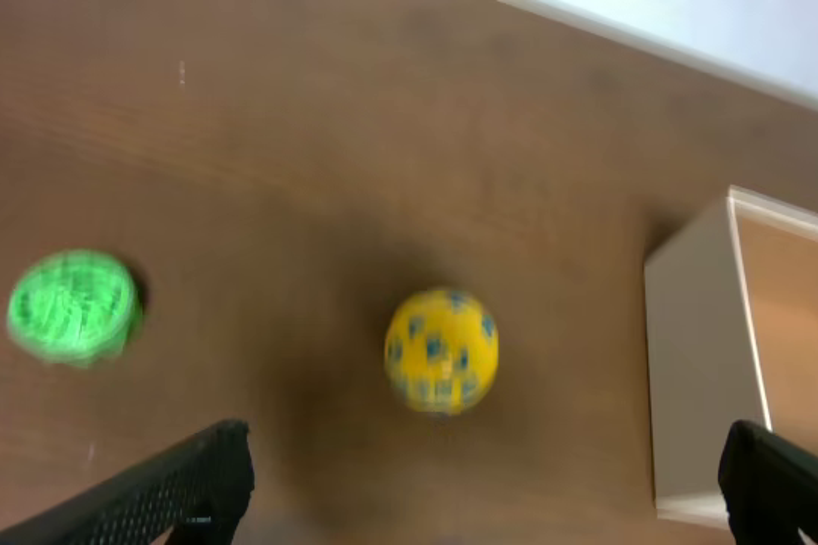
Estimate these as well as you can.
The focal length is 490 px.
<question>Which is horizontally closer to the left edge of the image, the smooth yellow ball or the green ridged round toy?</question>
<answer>the green ridged round toy</answer>
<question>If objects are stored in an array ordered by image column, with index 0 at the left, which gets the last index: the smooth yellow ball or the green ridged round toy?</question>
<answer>the smooth yellow ball</answer>
